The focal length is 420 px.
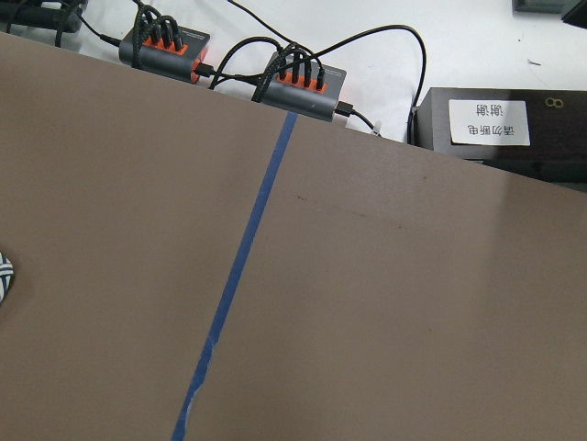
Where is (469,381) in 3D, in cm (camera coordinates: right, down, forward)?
(14.6, 13.6, 35.4)

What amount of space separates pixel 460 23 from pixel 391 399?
1.517ft

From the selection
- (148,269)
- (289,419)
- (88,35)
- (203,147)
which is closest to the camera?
(289,419)

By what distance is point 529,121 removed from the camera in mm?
438

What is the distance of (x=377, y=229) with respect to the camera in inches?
15.06

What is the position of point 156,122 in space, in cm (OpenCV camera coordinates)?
(-13.2, -9.2, 40.6)

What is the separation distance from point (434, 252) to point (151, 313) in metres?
0.25

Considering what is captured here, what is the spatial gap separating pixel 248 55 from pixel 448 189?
30.0 cm

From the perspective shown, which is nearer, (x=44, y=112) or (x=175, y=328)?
(x=175, y=328)

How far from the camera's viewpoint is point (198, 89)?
1.354ft

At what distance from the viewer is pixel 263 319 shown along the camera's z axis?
365 mm

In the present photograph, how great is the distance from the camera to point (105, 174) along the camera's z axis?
395mm

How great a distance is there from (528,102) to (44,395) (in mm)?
535

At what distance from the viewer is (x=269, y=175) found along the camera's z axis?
39.4 centimetres

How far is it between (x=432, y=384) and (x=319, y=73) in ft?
1.10

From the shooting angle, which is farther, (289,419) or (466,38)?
(466,38)

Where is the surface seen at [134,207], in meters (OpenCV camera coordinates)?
(-0.147, -0.011, 0.388)

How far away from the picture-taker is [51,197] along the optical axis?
15.37 inches

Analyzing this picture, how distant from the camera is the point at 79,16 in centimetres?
51.8

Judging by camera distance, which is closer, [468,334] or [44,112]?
[468,334]

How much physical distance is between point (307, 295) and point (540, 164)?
276 millimetres

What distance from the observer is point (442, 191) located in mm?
390

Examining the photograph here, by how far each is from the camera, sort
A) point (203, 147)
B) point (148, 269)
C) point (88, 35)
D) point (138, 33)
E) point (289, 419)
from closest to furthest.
point (289, 419) → point (148, 269) → point (203, 147) → point (138, 33) → point (88, 35)
